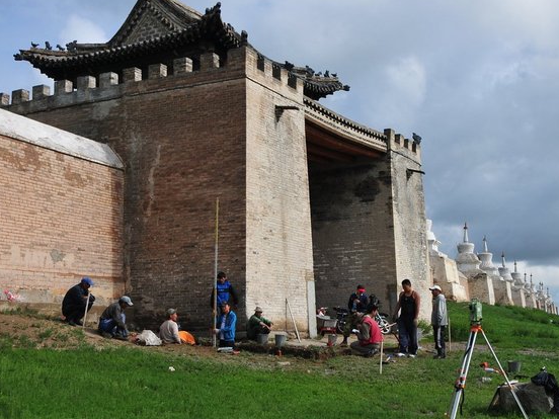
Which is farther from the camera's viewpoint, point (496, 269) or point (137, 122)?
point (496, 269)

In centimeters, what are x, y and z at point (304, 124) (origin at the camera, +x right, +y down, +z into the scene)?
(63, -213, 1873)

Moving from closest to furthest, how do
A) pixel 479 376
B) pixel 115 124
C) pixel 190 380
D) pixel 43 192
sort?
pixel 190 380 → pixel 479 376 → pixel 43 192 → pixel 115 124

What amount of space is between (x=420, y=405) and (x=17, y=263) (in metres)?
8.29

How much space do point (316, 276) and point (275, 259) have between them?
659cm

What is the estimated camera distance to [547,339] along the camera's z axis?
2032 cm

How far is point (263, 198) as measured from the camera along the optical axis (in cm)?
1648

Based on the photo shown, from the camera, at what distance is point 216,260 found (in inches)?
554

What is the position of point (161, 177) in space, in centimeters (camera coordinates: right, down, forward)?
(-265, -72, 1673)

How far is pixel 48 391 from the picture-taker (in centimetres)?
806

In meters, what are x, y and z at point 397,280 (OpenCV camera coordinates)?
(3.46, 2.09, 21.69)

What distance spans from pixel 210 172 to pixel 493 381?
765 cm

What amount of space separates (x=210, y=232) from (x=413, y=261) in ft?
29.8

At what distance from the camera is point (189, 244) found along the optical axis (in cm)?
1612

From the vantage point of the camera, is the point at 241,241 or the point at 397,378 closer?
the point at 397,378

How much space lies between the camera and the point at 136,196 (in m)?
16.9

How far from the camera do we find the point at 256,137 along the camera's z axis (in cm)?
1656

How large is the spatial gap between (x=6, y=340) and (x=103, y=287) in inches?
218

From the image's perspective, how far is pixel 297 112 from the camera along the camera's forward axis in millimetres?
18358

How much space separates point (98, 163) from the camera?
1627 cm

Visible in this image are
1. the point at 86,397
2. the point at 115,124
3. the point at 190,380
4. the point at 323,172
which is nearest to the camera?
the point at 86,397

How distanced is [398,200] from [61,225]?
1110 centimetres

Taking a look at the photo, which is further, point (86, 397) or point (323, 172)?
point (323, 172)
